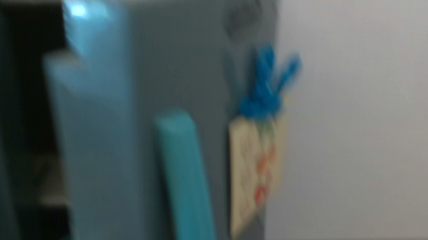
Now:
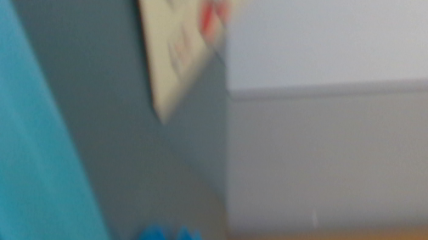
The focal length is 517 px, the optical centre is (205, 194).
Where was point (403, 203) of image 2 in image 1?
out of view
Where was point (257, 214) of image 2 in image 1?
out of view
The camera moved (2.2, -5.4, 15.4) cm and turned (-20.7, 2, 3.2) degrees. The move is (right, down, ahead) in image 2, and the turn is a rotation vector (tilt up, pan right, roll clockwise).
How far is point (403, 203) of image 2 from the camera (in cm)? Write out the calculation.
In image 1: out of view, so can't triangulate
Estimated depth ≈ 52.1 cm
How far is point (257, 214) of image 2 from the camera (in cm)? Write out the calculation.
In image 1: out of view, so can't triangulate
Estimated depth ≈ 51.8 cm
